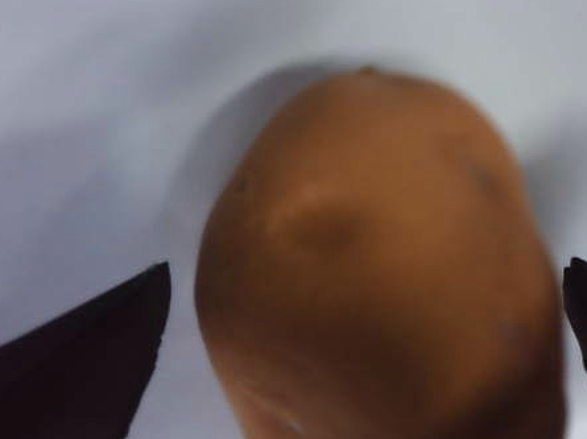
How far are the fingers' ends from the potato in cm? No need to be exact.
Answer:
2 centimetres
